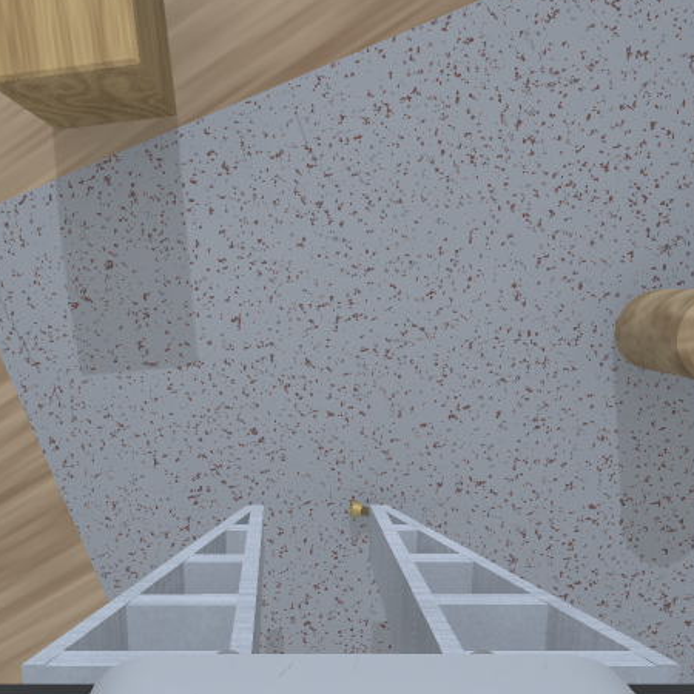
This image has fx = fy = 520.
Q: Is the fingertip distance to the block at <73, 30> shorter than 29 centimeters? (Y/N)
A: Y
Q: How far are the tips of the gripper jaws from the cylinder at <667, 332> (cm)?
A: From the end effector fingertips to the cylinder at <667, 332> it is 10.1 centimeters.
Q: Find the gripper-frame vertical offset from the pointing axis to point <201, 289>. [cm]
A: The TCP, moving up or down in the tool frame to center on point <201, 289>, needs to go 6.5 centimeters up.
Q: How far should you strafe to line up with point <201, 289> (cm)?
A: The horizontal offset in the image from the tool tip to point <201, 289> is 3.4 centimeters to the left.
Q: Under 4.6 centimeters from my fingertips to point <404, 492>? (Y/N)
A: Y
